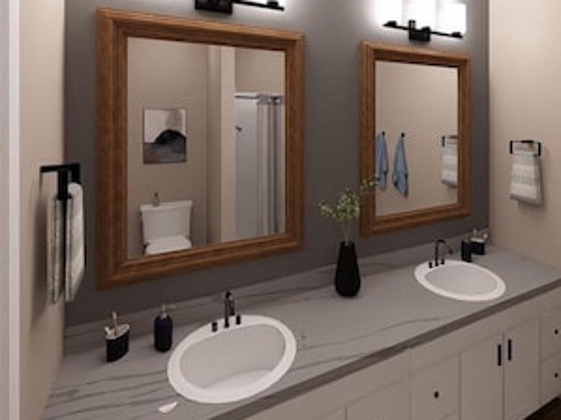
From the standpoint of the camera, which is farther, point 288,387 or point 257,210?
point 257,210

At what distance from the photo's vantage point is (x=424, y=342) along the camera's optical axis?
1.60 m

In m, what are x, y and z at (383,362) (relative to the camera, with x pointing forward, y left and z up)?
(1.51, -0.40, -0.56)

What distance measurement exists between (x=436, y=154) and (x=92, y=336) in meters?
1.92

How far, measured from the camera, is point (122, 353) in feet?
5.13

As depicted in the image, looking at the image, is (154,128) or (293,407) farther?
(154,128)

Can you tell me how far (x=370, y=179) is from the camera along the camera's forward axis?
6.70ft

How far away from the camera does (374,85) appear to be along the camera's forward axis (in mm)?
1988

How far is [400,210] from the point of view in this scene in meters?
2.19

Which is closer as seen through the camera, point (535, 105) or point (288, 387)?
point (288, 387)

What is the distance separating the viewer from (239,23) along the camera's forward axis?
1.68 metres

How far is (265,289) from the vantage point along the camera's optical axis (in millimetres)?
1893

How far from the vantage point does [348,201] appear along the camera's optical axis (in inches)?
75.9

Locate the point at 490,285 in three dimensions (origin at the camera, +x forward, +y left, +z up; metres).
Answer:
(2.04, -1.14, -0.39)

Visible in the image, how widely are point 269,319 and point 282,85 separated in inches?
41.0

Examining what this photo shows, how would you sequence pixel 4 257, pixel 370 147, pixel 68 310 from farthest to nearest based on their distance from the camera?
pixel 370 147 > pixel 68 310 > pixel 4 257

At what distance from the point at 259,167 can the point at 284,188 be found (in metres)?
0.16

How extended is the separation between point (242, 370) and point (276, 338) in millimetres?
187

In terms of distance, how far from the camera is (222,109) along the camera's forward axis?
67.9 inches

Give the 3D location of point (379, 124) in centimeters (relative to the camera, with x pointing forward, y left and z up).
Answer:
(205, -56, 48)

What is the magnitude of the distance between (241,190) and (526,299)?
1507 mm

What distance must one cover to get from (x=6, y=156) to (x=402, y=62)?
1867mm

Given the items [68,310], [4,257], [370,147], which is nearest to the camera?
[4,257]
